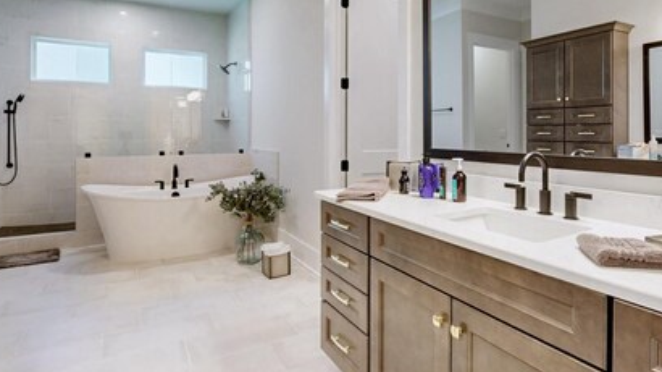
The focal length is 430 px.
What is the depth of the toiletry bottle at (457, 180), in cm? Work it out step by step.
Opposite edges: (458, 158), (458, 202)
True size ≈ 19.0 cm
Size in the image = 202 - 158 = 44 px
Distance from the camera = focal length × true size / size in the image = 430 × 19.0 / 44 = 185.7 cm
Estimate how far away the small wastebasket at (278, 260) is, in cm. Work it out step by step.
Opposite edges: (276, 241), (276, 278)
True size ≈ 28.4 cm
Size in the image = 278 - 241 = 37 px
Distance from the camera = focal length × true size / size in the image = 430 × 28.4 / 37 = 330.1 cm
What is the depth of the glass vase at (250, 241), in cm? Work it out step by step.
Opposite edges: (251, 223), (243, 264)
True size ≈ 35.9 cm
Size in the image = √((251 - 243)² + (264 - 223)²) = 42 px
Distance from the camera = focal length × true size / size in the image = 430 × 35.9 / 42 = 367.5 cm
